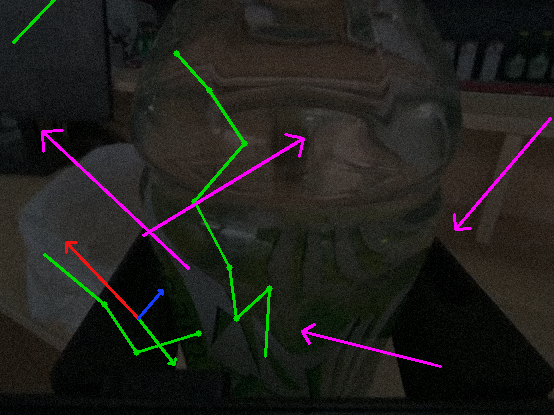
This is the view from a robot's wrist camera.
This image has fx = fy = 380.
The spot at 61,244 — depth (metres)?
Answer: around 0.455 metres
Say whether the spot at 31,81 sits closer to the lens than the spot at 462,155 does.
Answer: no
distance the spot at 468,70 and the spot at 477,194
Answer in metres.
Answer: around 1.421 metres
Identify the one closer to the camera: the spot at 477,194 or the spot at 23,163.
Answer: the spot at 477,194
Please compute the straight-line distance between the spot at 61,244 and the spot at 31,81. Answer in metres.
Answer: around 0.490 metres
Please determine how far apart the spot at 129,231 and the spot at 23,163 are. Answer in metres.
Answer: around 0.439 metres
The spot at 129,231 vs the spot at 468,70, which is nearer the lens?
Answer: the spot at 129,231
